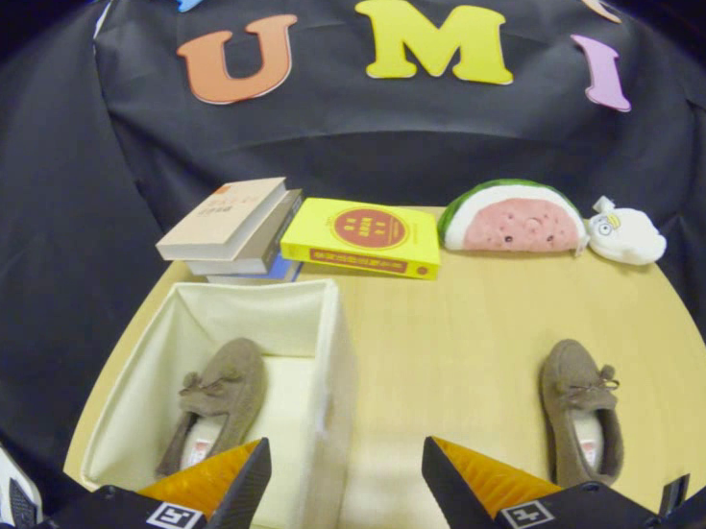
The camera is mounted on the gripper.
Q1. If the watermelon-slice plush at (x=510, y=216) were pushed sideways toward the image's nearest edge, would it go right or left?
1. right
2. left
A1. 1

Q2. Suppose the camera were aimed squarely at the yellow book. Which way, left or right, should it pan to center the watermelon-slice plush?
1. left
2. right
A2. 2

